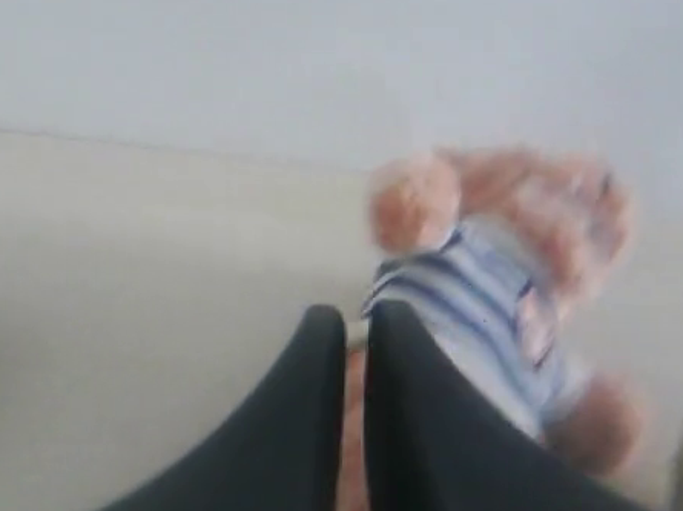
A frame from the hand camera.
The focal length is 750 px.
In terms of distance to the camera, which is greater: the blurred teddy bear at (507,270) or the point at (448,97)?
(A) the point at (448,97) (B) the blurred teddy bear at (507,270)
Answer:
(A)
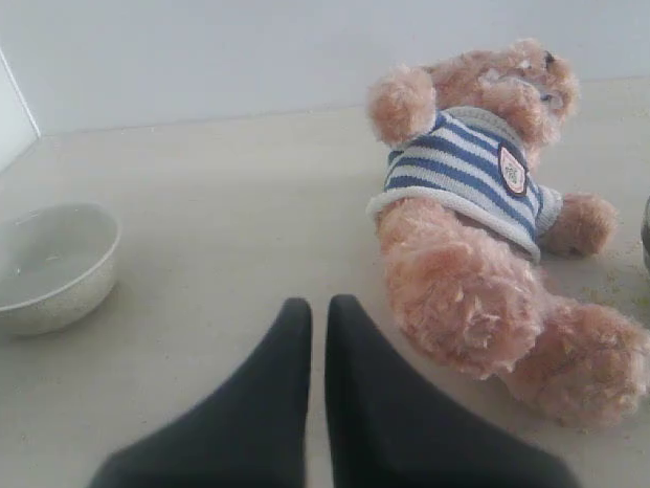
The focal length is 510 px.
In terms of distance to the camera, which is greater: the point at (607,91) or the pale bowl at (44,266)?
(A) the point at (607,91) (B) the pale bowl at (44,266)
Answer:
(A)
